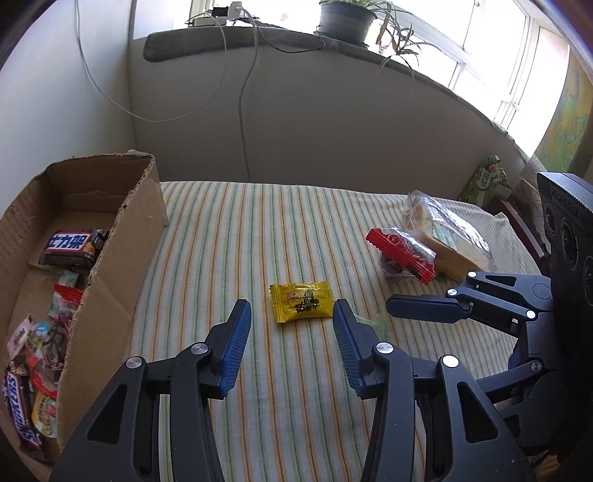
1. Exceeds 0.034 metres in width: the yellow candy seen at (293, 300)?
No
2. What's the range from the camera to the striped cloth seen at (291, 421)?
0.11 metres
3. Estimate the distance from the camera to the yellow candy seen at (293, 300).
0.15 metres
